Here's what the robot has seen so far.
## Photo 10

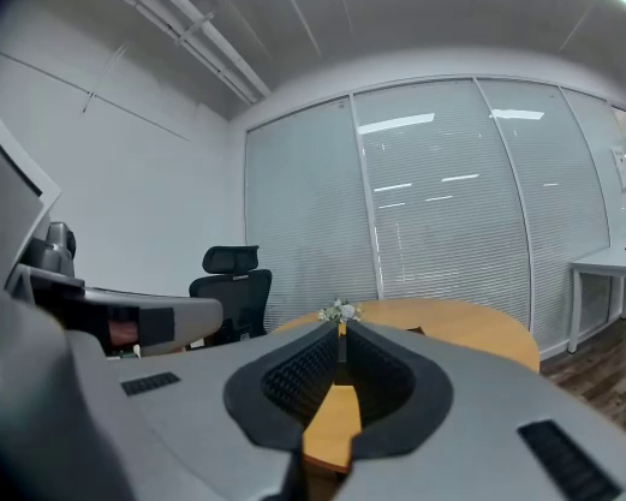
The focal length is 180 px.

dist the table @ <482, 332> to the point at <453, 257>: 64 centimetres
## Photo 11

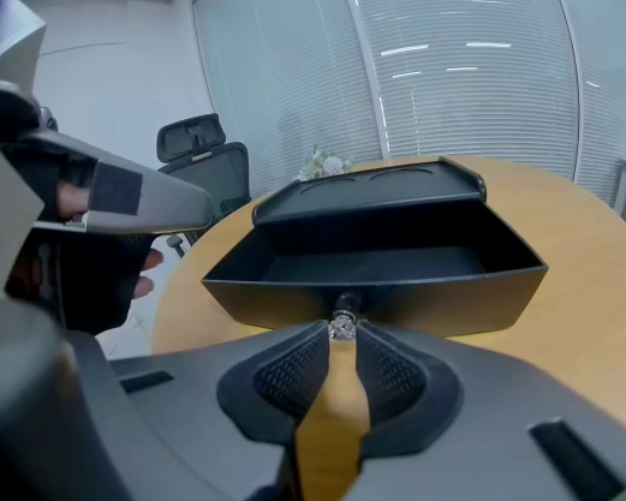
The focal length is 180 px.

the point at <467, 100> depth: 45 centimetres
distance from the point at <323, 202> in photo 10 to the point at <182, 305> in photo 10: 122 centimetres
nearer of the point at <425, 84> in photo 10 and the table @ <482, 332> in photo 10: The table @ <482, 332> in photo 10
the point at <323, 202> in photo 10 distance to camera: 125 centimetres
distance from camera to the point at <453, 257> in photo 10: 91 centimetres
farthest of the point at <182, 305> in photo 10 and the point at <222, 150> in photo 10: The point at <222, 150> in photo 10
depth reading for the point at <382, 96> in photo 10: 105 centimetres
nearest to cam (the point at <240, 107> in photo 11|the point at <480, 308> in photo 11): The point at <480, 308> in photo 11
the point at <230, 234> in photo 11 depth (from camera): 40 centimetres
